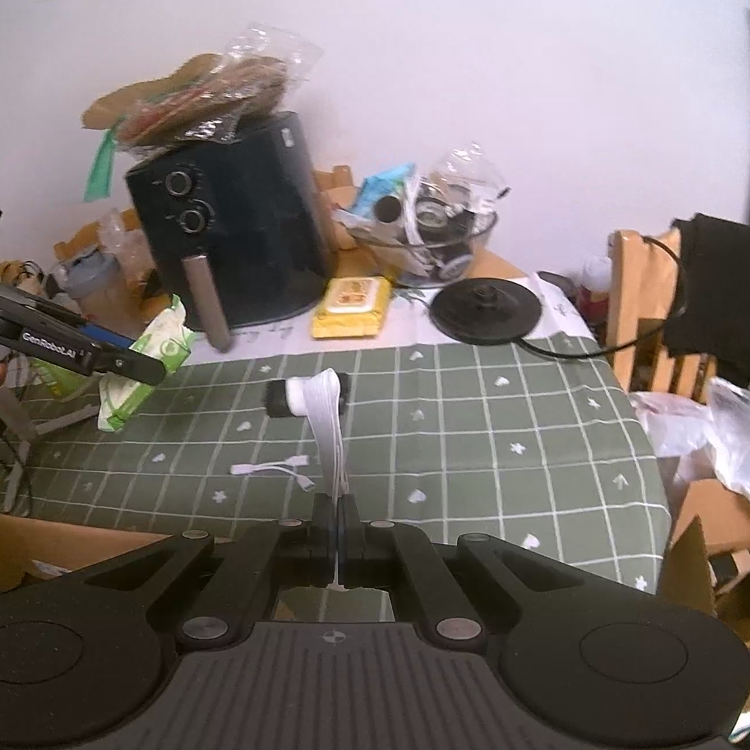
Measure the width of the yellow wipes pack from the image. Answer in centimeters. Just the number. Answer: 9.4
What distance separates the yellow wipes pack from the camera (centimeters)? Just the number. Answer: 55.6
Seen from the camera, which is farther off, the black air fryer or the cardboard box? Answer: black air fryer
